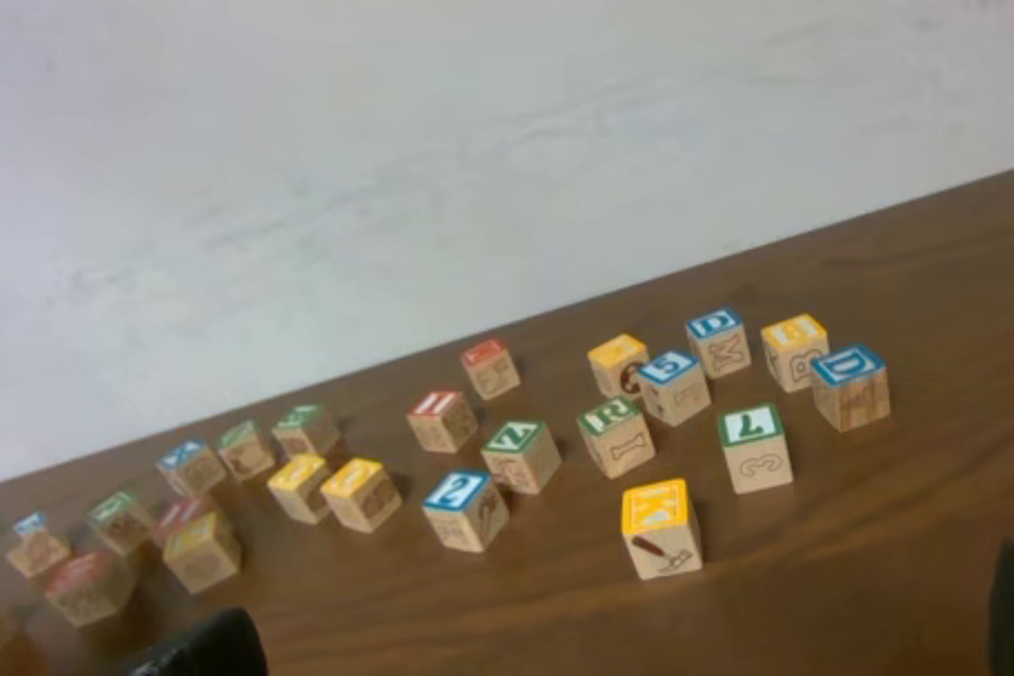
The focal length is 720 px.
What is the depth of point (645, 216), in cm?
59.8
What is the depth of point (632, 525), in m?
0.324
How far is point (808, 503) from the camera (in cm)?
34.5
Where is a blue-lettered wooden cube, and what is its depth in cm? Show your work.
Pixel: (850, 370)
Opposite edges: (839, 350), (863, 424)
Span in the image = sqrt((863 - 839)^2 + (424 - 350)^2) = 78 px
Actual span: about 4.1 cm
Distance from the camera = focal length * actual span / span in the image = 720 * 4.1 / 78 = 37.8 cm
